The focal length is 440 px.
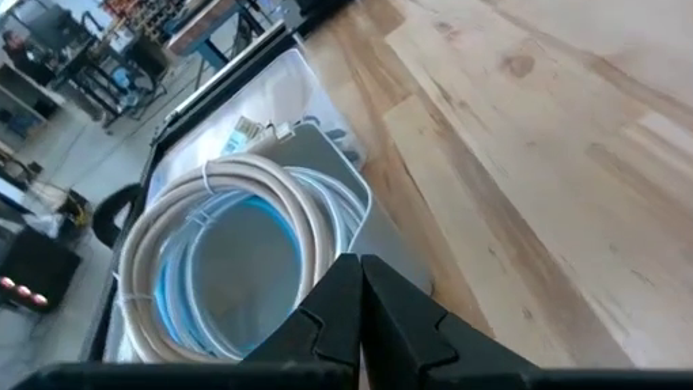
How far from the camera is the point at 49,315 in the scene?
3.130m

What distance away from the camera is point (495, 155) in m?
0.298

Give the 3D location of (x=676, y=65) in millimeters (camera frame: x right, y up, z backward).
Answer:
(185, 73, -258)

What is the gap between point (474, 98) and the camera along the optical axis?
1.140ft

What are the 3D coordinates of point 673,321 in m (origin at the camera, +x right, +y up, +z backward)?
(0.132, -0.051, -0.182)

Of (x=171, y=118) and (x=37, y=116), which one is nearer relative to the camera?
(x=171, y=118)

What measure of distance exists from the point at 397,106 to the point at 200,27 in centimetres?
146.1

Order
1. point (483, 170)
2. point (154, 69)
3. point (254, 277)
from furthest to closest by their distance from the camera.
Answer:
point (154, 69) > point (254, 277) > point (483, 170)

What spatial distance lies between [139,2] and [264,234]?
5.897m

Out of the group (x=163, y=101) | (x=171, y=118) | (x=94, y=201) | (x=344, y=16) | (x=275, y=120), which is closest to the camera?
(x=275, y=120)

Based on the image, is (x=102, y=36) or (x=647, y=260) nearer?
(x=647, y=260)

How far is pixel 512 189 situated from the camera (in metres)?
0.271

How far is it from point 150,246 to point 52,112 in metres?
5.925

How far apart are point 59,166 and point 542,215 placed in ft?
18.632

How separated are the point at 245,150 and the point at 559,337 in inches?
7.66

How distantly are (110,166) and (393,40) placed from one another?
4806mm

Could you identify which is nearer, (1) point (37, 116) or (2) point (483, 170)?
(2) point (483, 170)

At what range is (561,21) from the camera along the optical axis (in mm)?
344

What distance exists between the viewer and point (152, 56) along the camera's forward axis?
5.347 meters

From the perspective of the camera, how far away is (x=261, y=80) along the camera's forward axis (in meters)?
0.688

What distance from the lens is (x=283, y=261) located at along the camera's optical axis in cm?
34.5

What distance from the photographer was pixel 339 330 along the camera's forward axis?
0.221ft

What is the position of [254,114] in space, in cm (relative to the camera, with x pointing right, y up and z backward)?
(-12.9, 11.2, -61.2)
